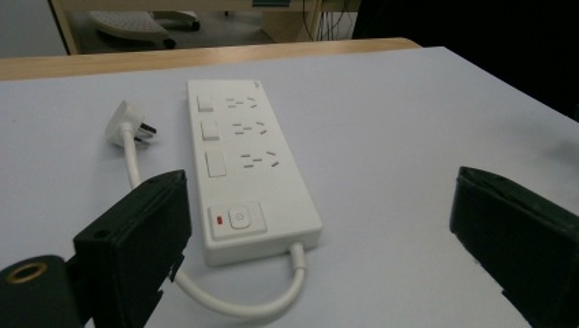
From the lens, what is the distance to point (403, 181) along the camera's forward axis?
31.1 centimetres

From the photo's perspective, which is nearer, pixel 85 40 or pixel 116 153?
pixel 116 153

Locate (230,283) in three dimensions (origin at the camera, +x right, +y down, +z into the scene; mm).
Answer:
(-41, 82, 203)

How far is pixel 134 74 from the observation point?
36.3cm

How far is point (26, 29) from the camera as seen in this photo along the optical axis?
3.647 ft

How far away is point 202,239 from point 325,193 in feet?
0.405

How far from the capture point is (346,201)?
0.907ft

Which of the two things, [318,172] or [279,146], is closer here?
[279,146]

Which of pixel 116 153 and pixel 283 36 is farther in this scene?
pixel 283 36

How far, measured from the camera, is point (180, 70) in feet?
1.275

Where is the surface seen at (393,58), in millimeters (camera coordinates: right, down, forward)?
(197, -201, 558)

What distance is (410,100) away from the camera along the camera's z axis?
44.6cm

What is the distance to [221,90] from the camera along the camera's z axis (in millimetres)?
327

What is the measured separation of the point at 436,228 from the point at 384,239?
0.189 feet

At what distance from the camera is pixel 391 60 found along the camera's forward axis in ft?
1.787

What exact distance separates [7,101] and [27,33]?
118.1cm

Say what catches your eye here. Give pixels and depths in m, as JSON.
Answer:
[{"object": "power strip", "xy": [245, 164], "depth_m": 0.252}]

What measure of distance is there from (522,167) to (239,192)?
0.361m
